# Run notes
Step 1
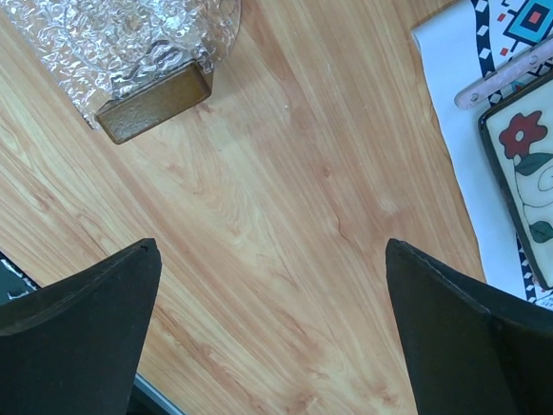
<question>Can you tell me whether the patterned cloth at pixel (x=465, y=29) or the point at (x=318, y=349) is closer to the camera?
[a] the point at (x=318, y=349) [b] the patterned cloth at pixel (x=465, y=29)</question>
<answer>[b]</answer>
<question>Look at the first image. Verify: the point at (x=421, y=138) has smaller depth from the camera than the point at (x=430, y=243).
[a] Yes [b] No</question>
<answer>[a]</answer>
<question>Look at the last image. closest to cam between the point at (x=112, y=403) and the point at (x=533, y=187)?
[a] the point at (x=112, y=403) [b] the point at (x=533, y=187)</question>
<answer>[a]</answer>
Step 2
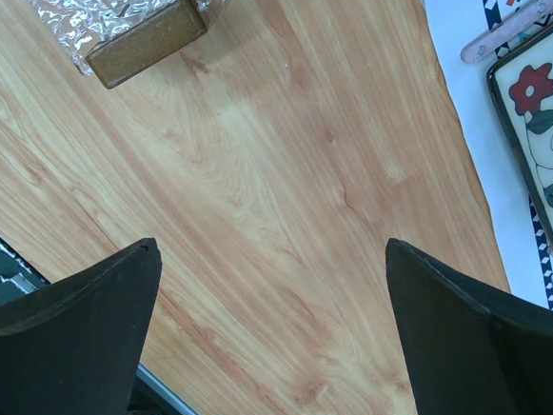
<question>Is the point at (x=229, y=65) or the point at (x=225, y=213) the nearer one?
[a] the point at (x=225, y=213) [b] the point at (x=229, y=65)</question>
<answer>[b]</answer>
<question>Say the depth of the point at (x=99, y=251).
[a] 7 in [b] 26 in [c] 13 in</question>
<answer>[c]</answer>
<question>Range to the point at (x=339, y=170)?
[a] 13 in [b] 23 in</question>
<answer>[a]</answer>
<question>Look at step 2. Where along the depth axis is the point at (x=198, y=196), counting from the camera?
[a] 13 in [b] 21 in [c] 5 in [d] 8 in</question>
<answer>[a]</answer>
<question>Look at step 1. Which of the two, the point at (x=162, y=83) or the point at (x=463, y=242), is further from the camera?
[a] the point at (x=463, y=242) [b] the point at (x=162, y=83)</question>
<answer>[a]</answer>
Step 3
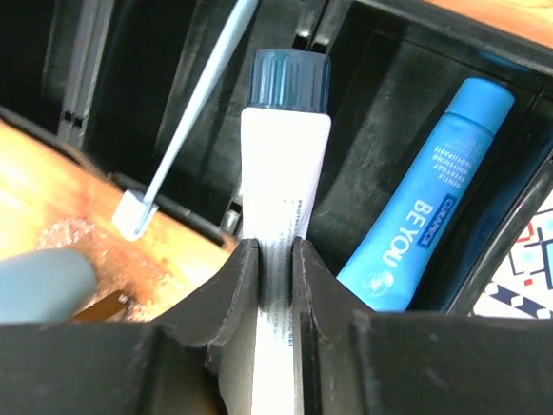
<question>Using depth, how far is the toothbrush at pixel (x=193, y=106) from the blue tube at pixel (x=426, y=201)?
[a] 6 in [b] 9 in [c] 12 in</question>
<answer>[a]</answer>
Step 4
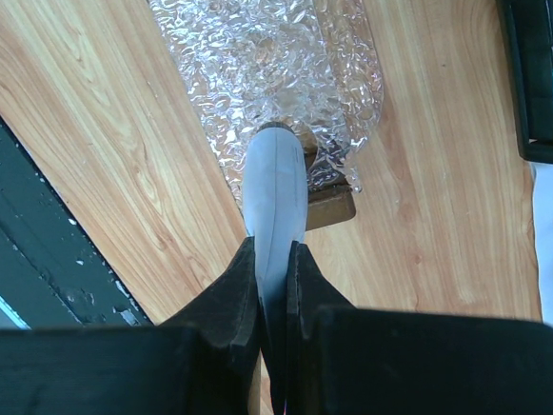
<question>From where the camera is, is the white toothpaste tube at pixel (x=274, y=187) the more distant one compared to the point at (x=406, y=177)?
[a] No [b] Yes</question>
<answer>[a]</answer>
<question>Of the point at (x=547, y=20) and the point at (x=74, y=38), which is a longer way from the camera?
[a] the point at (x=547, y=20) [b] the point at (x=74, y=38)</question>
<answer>[b]</answer>
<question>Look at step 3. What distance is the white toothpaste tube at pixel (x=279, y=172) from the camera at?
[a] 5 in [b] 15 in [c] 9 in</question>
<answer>[a]</answer>
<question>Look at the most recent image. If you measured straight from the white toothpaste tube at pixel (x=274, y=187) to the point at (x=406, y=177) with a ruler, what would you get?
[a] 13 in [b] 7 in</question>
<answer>[b]</answer>
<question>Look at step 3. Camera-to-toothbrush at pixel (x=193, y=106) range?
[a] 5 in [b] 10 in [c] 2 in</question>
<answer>[b]</answer>
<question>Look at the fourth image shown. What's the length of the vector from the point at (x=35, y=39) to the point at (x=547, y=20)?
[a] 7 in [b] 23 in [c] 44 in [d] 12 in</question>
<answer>[d]</answer>
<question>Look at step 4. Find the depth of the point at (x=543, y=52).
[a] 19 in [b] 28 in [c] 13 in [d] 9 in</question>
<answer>[d]</answer>
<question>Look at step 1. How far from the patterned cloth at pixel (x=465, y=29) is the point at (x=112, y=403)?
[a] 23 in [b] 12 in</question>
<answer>[b]</answer>
